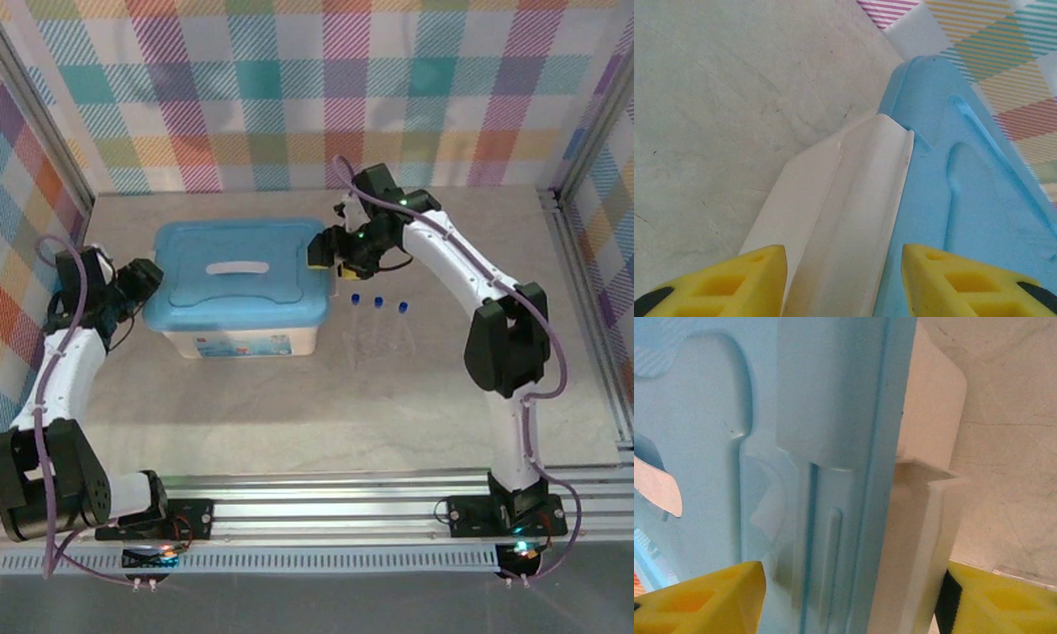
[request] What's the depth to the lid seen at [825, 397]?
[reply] About 2.4 inches
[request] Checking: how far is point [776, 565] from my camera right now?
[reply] About 3.5 inches
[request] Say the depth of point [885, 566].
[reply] About 3.1 inches
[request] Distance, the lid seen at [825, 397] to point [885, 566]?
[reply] About 2.0 inches
